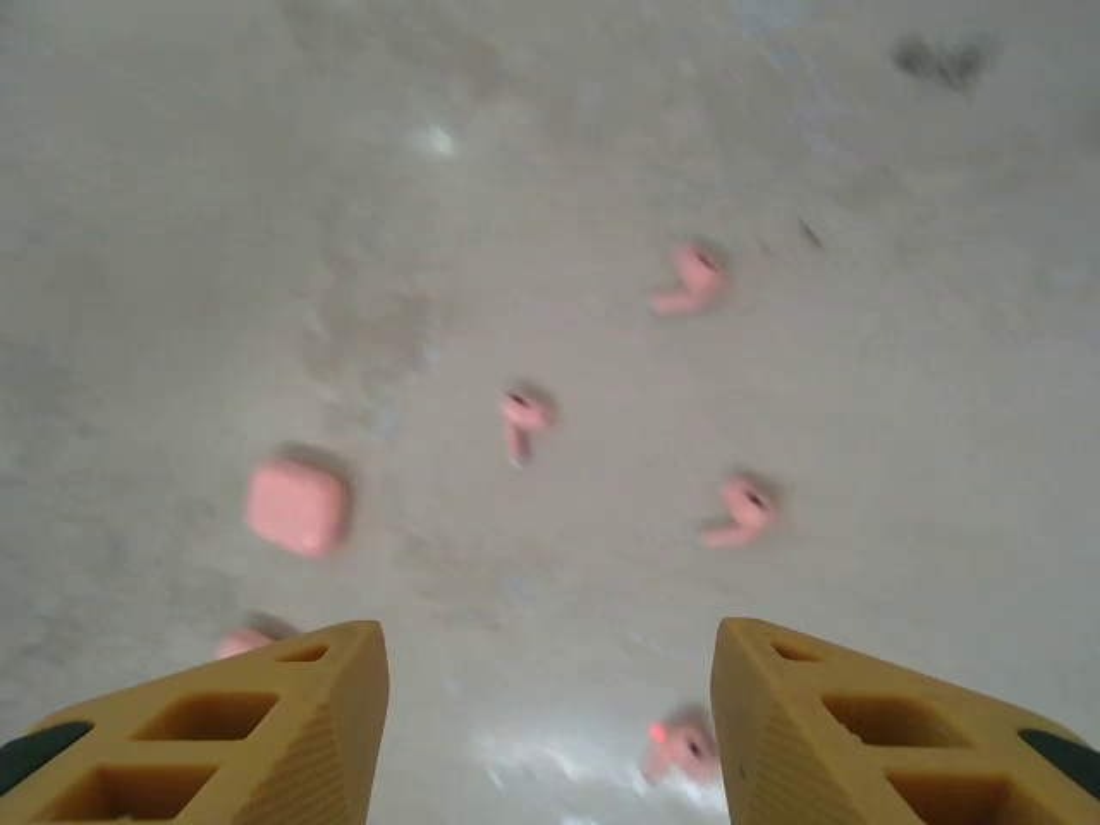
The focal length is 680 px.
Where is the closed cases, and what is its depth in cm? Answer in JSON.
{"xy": [296, 502], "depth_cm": 34.7}
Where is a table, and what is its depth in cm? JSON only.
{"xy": [518, 140], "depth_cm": 32.1}
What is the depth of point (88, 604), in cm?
45.0
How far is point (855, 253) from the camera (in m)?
0.252
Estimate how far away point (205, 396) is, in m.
0.410
